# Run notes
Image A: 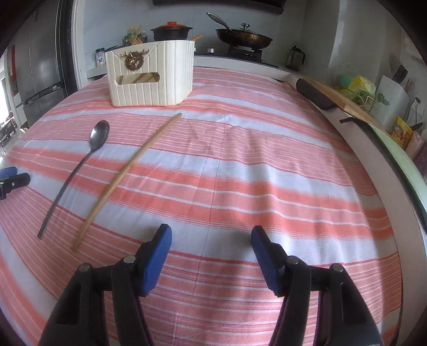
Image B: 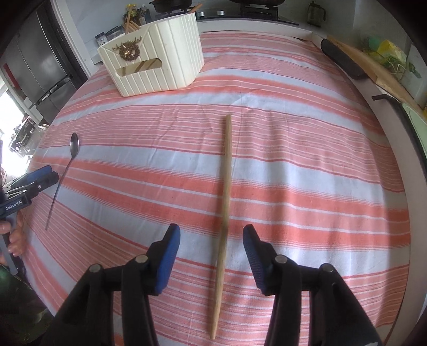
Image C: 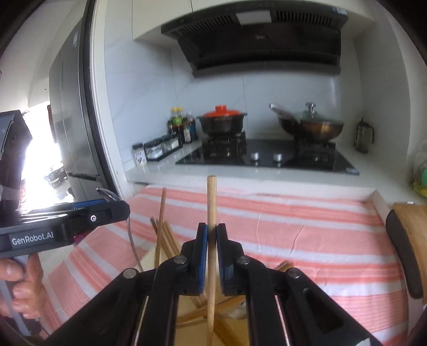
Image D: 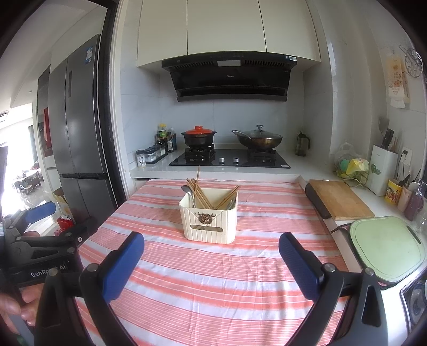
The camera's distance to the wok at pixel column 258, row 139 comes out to 37.1 inches.
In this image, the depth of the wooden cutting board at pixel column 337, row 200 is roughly 19.9 inches.
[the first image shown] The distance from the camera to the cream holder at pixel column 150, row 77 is 8.9 inches.
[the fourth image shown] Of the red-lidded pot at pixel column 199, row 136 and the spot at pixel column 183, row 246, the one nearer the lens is the spot at pixel column 183, row 246.
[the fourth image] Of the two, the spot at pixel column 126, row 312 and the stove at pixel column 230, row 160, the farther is the stove at pixel column 230, row 160.
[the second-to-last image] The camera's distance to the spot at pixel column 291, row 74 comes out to 28.0 inches.
